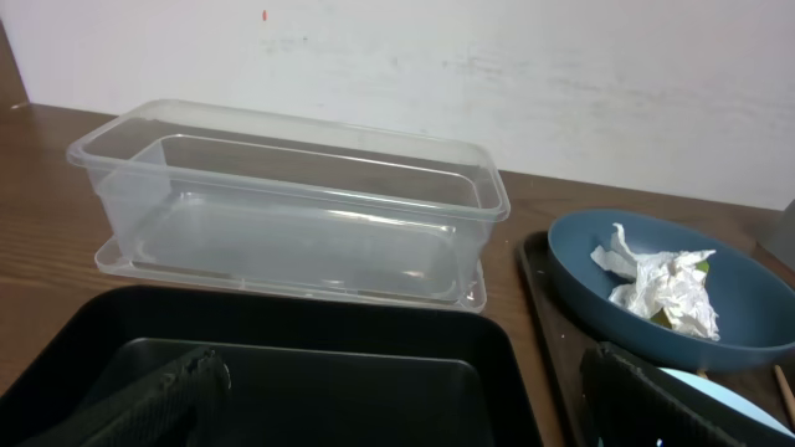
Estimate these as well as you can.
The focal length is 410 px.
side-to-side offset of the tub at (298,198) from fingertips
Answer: left 7.2 cm
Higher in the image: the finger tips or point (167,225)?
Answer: point (167,225)
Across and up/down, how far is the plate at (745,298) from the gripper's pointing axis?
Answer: right 31.2 cm / down 14.6 cm
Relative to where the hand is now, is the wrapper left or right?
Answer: right
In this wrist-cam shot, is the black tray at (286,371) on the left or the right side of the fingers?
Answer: left
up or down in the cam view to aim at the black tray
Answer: down
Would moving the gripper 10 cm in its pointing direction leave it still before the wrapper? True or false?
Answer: true
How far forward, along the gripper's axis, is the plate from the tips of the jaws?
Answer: around 22.4 cm
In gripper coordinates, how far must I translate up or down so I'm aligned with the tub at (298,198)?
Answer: down 3.7 cm
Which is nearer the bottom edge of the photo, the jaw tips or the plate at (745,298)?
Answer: the jaw tips
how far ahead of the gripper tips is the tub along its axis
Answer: around 19.4 cm
